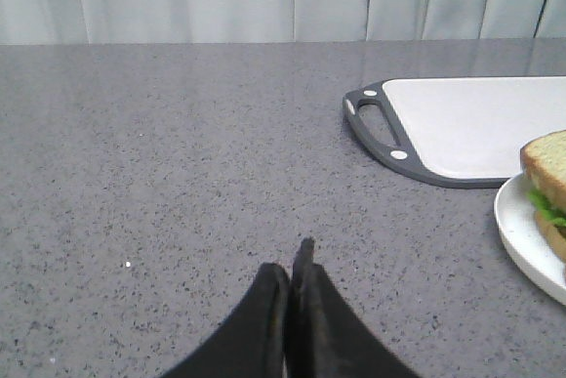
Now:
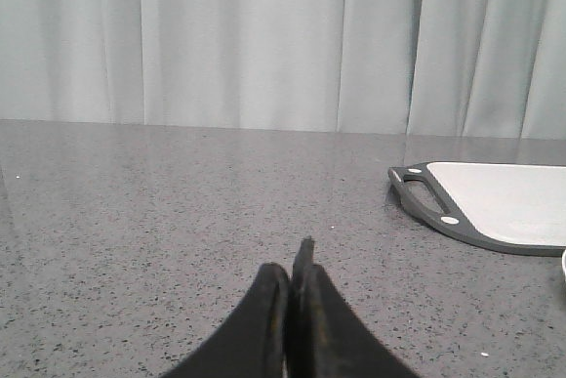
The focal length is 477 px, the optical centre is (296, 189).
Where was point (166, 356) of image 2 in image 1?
[135, 325]
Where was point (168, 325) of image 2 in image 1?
[134, 294]
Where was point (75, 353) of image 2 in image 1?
[50, 329]
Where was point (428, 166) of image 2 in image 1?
[384, 86]
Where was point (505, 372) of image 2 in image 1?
[434, 316]
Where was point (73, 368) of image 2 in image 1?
[51, 346]
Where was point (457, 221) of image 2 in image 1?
[405, 155]
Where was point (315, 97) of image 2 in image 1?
[269, 6]
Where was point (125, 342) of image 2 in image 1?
[96, 314]
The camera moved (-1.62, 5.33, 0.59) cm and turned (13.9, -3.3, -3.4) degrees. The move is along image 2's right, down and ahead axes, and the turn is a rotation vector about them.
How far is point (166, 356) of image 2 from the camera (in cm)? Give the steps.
Same point in image 1: (135, 325)
Lens distortion: small
Without the rotation = (135, 325) rotated by (-13.9, 3.3, 3.4) degrees = (138, 448)
Parallax in y = 448 - 356 = 92 px
Pixels from centre = 448 - 189 = 259 px
Depth = (focal length × move down - pixels from centre × move ahead) / parallax = (477 × 5.33 - 259 × 0.59) / 92 = (2542.41 - 152.81) / 92 = 2389.6 / 92 = 26.0 cm
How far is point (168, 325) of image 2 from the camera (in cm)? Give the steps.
Same point in image 1: (134, 294)
Lens distortion: small
Without the rotation = (134, 294) rotated by (-13.9, 3.3, 3.4) degrees = (142, 411)
Parallax in y = 411 - 325 = 86 px
Pixels from centre = 411 - 189 = 222 px
Depth = (focal length × move down - pixels from centre × move ahead) / parallax = (477 × 5.33 - 222 × 0.59) / 86 = (2542.41 - 130.98) / 86 = 2411.43 / 86 = 28.0 cm
